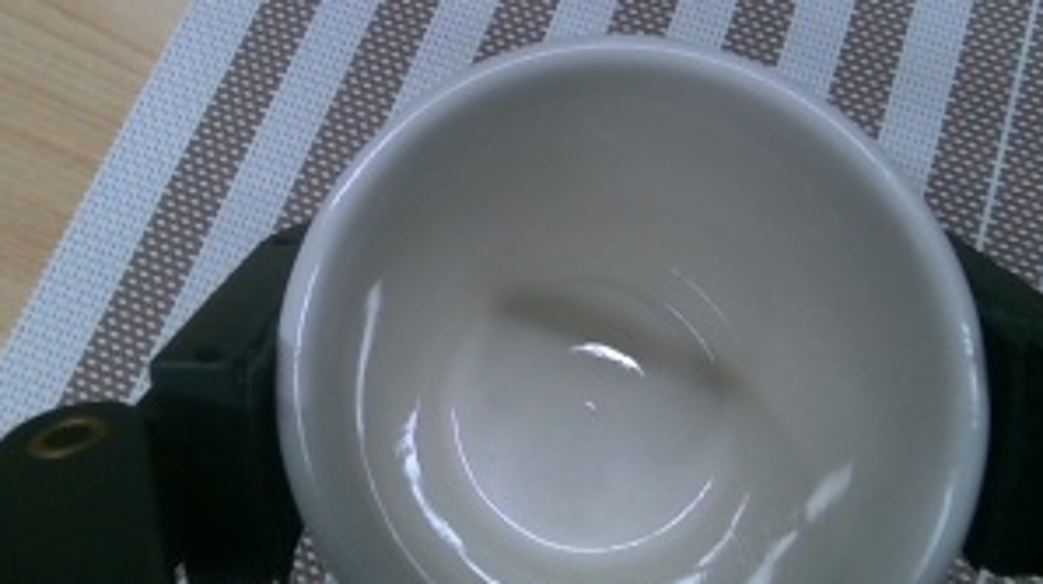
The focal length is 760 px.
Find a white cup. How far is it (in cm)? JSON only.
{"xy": [635, 400], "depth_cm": 9.6}
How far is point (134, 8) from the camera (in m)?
0.155
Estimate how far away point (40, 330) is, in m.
0.139
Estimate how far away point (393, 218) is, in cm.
8.3
